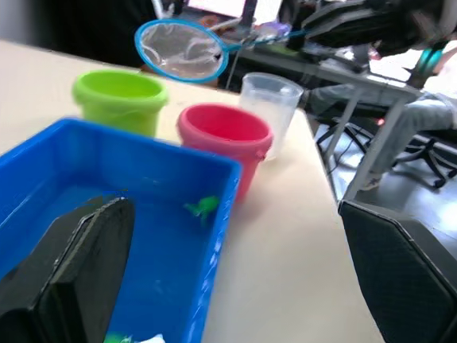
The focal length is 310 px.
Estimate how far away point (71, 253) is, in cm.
6.0
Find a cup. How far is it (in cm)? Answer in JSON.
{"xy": [269, 99], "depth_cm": 42.3}
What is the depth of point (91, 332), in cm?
6.4
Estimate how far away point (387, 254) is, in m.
0.073
